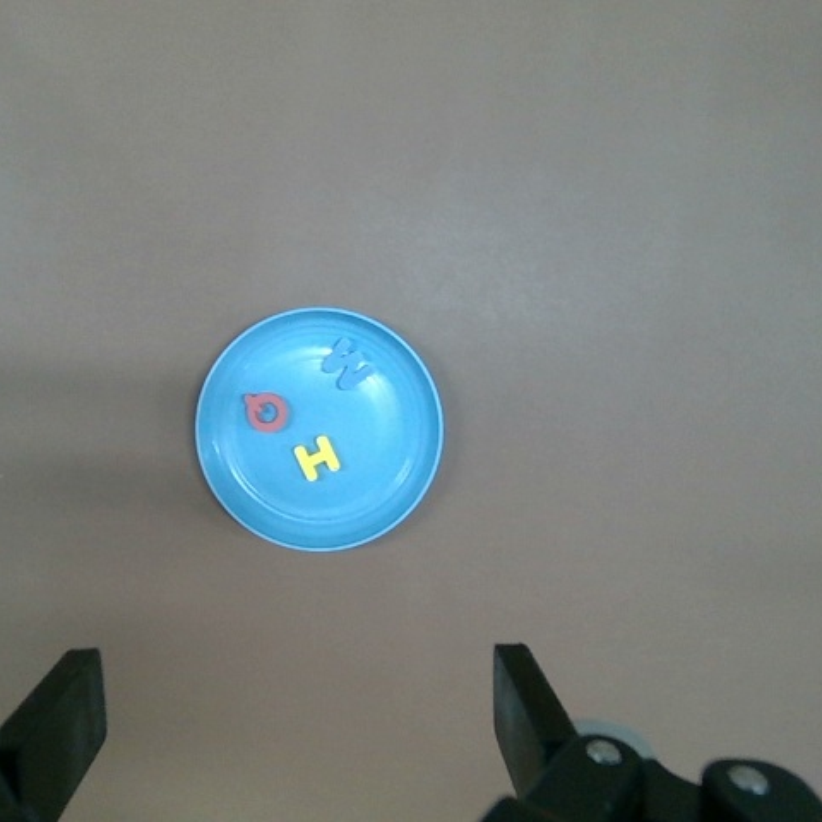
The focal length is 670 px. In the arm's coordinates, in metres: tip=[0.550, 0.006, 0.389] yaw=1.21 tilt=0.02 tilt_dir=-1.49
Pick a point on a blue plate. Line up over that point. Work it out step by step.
Blue plate: pixel (319, 415)
Going straight down, the gripper lands at: (337, 426)
Gap right in the picture: about -0.014 m
Gap up in the picture: about 0.010 m
Picture right, in the arm's axes = (cos(yaw), sin(yaw)) = (cos(1.21), sin(1.21)) = (0.353, 0.936)
Picture up, in the arm's axes = (-sin(yaw), cos(yaw)) = (-0.936, 0.353)
Move = gap right * picture right + gap up * picture up = -0.014 * (0.353, 0.936) + 0.010 * (-0.936, 0.353) = (-0.014, -0.010) m
Goal = tip + move = (0.550, 0.006) + (-0.014, -0.010) = (0.536, -0.004) m
Distance to move = sqrt((-0.014)^2 + (-0.010)^2) = 0.017 m
Lined up to begin with (within 0.02 m)? 0.017 < 0.02, so yes
